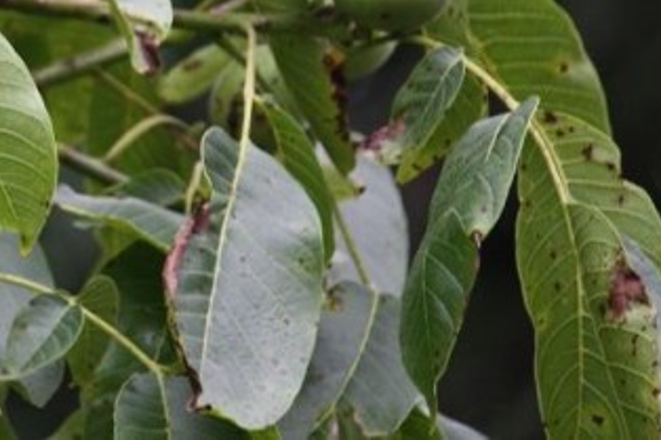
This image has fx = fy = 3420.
- Length of the shaded leaf at (457, 241)? Answer in a sentence.
- The real-world length of the shaded leaf at (457, 241) comes to approximately 0.3 ft.
- If I'm looking through this camera, how far away is the thin stem at (70, 302)? Answer in a sentence.
- The thin stem at (70, 302) sits 4.0 ft from the camera.
- What distance is there between the shaded leaf at (457, 241) and the thin stem at (70, 302)? Answer in a sentence.
- The actual distance between the shaded leaf at (457, 241) and the thin stem at (70, 302) is close to 0.5 ft.
- camera to the shaded leaf at (457, 241) distance pls
Answer in a sentence.
- The image puts the shaded leaf at (457, 241) at a depth of 3.9 ft.
